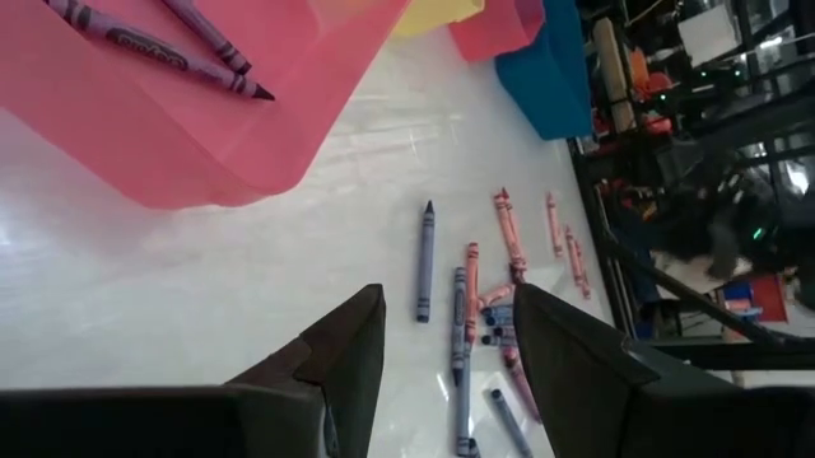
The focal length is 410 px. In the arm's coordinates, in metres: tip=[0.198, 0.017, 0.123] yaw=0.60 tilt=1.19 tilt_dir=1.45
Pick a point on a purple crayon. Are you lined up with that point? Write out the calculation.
Purple crayon: at (85, 19)
Going straight down, the gripper lands at: (194, 342)
Gap right in the picture ≈ -0.072 m
Gap up in the picture ≈ 0.100 m
Picture right, in the arm's axes = (cos(yaw), sin(yaw)) = (cos(0.60), sin(0.60)) = (0.825, 0.565)
Picture up, in the arm's axes = (-sin(yaw), cos(yaw)) = (-0.565, 0.825)
Move = gap right × picture right + gap up × picture up = -0.072 × (0.825, 0.565) + 0.100 × (-0.565, 0.825) = (-0.116, 0.042) m
Target = tip + move = (0.198, 0.017) + (-0.116, 0.042) = (0.082, 0.059) m
Length of the move = √((-0.116)² + 0.042²) = 0.123 m
Lined up (within 0.02 m)? 0.123 ≥ 0.02, so no
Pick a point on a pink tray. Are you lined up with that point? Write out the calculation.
Pink tray: at (191, 146)
Going straight down, the gripper lands at: (194, 342)
Gap right in the picture ≈ -0.051 m
Gap up in the picture ≈ 0.039 m
Picture right, in the arm's axes = (cos(yaw), sin(yaw)) = (cos(0.60), sin(0.60)) = (0.825, 0.565)
Picture up, in the arm's axes = (-sin(yaw), cos(yaw)) = (-0.565, 0.825)
Move = gap right × picture right + gap up × picture up = -0.051 × (0.825, 0.565) + 0.039 × (-0.565, 0.825) = (-0.064, 0.003) m
Target = tip + move = (0.198, 0.017) + (-0.064, 0.003) = (0.134, 0.020) m
Length of the move = √((-0.064)² + 0.003²) = 0.064 m
Lined up (within 0.02 m)? 0.064 ≥ 0.02, so no
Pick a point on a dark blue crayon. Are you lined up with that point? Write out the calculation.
Dark blue crayon: at (456, 363)
Going straight down, the gripper lands at: (194, 342)
Gap right in the picture ≈ 0.195 m
Gap up in the picture ≈ 0.011 m, ignoring height (the point only appears below the landing spot because of the viewpoint)
Picture right, in the arm's axes = (cos(yaw), sin(yaw)) = (cos(0.60), sin(0.60)) = (0.825, 0.565)
Picture up, in the arm's axes = (-sin(yaw), cos(yaw)) = (-0.565, 0.825)
Move = gap right × picture right + gap up × picture up = 0.195 × (0.825, 0.565) + 0.011 × (-0.565, 0.825) = (0.155, 0.119) m
Target = tip + move = (0.198, 0.017) + (0.155, 0.119) = (0.353, 0.136) m
Length of the move = √(0.155² + 0.119²) = 0.195 m
Lined up (within 0.02 m)? 0.195 ≥ 0.02, so no
